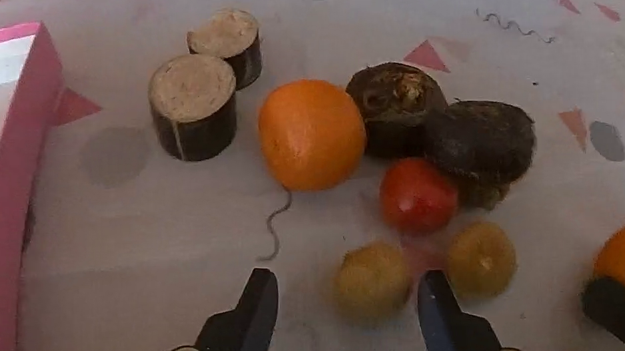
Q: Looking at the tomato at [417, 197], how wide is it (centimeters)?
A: Approximately 2.9 centimeters.
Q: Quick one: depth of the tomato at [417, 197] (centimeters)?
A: I'd estimate 13.9 centimeters.
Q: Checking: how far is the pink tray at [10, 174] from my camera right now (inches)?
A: Depth: 4.3 inches.
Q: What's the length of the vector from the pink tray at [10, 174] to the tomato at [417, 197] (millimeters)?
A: 147 millimeters
